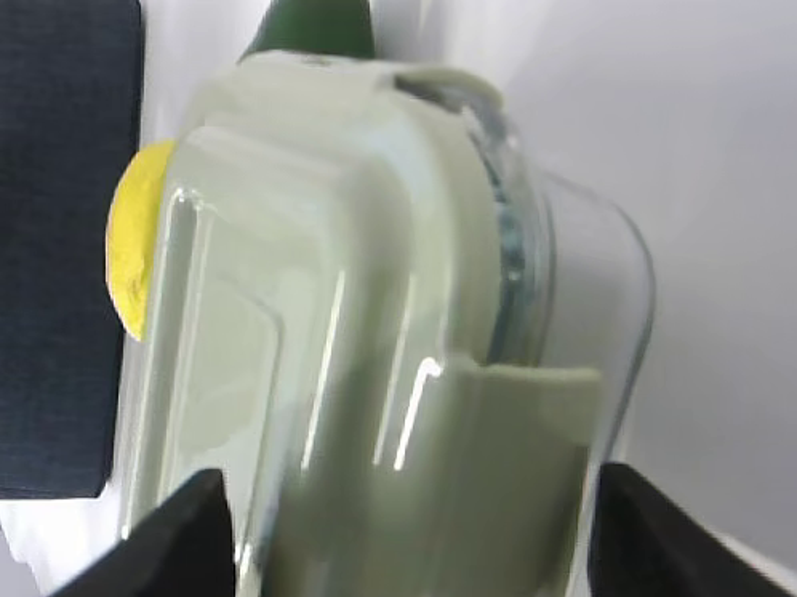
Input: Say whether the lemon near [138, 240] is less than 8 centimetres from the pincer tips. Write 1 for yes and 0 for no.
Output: 0
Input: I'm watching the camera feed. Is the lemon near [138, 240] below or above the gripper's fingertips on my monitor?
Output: Above.
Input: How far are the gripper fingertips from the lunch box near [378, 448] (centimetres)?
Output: Roughly 2.0 centimetres.
